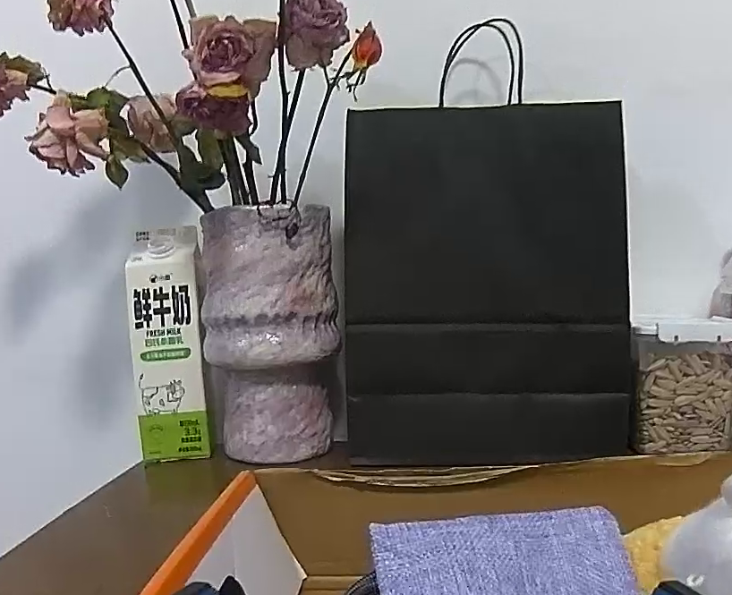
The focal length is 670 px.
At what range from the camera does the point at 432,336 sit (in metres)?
0.59

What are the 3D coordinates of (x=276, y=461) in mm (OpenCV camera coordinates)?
(-87, 152, 617)

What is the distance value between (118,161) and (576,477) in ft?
1.54

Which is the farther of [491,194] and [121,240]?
[121,240]

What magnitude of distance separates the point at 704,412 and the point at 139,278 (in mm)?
561

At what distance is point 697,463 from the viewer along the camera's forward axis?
0.33 m

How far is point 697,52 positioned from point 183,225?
1.915 feet

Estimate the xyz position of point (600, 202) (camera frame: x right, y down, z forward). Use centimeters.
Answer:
(20.3, -8.9, 56.3)

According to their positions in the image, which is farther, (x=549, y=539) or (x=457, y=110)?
(x=457, y=110)

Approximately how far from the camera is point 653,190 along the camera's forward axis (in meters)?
0.66

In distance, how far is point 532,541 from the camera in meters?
0.24

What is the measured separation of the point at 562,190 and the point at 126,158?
0.39m

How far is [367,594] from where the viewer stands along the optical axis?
315 millimetres

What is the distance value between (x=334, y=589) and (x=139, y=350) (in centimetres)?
38.4

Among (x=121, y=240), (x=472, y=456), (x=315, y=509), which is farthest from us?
(x=121, y=240)

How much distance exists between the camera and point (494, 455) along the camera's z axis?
1.901 ft

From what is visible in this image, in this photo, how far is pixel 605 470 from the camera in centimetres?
33.5

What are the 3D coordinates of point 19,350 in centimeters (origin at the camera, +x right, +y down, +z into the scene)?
(-45.2, 5.0, 78.6)

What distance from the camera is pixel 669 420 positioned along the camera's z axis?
56.6 cm

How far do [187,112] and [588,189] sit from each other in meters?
0.35

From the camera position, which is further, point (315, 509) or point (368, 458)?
point (368, 458)

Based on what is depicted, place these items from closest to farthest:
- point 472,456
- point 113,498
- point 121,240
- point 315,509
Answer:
point 315,509, point 113,498, point 472,456, point 121,240

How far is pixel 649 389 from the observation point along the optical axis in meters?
0.57
